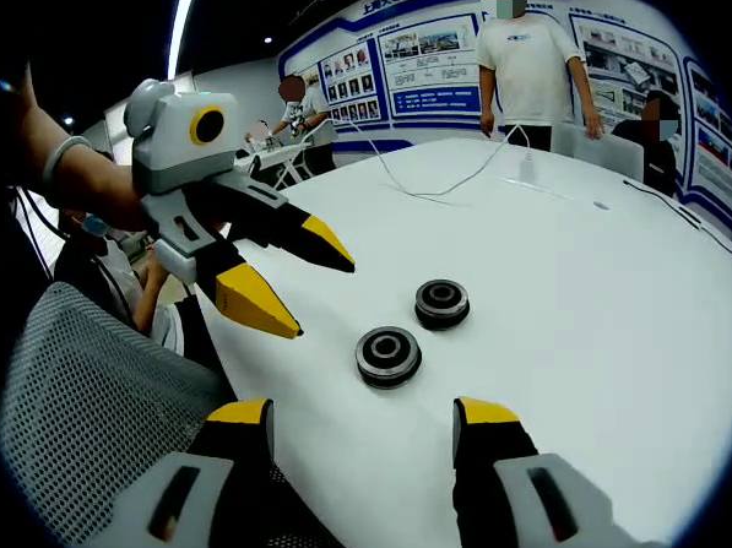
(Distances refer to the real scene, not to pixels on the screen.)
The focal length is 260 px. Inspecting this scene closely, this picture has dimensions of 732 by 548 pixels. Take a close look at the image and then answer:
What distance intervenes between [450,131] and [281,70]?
10.221ft

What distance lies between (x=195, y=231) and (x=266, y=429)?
0.11m

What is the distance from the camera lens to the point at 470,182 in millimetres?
478

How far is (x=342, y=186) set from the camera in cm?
55.3

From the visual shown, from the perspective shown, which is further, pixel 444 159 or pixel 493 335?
pixel 444 159

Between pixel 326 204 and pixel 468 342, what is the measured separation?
0.38 meters

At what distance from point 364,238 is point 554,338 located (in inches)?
9.87

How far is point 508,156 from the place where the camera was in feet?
2.25

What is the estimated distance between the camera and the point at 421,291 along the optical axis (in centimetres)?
20.7

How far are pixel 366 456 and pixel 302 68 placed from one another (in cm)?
433.5

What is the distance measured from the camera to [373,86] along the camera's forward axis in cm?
241.6

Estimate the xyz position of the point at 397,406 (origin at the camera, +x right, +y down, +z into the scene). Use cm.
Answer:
(2.0, 8.3, 14.8)

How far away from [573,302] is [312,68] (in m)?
4.08

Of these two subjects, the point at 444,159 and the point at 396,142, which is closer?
the point at 444,159

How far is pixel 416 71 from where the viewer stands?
1.97 m

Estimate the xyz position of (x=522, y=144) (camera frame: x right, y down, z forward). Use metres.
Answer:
(0.742, -0.618, 0.950)

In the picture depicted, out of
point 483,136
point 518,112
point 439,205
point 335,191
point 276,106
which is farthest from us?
point 276,106

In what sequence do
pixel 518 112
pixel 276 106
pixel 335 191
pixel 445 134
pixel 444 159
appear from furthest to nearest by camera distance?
pixel 276 106 > pixel 445 134 > pixel 518 112 > pixel 444 159 > pixel 335 191

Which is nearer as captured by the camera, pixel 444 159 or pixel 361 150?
pixel 444 159

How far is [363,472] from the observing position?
114 mm

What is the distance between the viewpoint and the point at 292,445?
132 mm

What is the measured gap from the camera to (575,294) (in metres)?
0.19

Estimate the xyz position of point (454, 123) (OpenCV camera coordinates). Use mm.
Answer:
(846, -1446, 2081)
